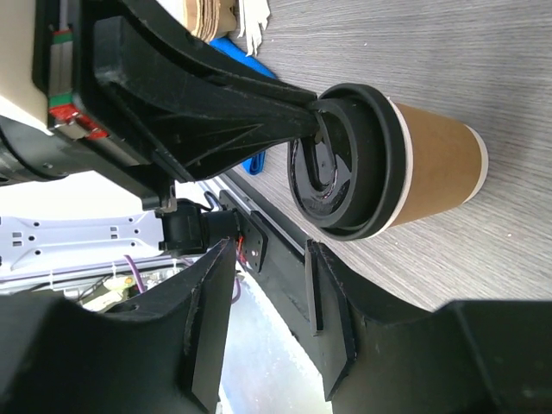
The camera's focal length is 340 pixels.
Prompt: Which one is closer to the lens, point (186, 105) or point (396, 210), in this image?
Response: point (186, 105)

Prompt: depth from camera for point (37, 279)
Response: about 724 millimeters

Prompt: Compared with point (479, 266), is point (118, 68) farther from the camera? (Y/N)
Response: N

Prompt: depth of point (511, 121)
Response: about 204 millimeters

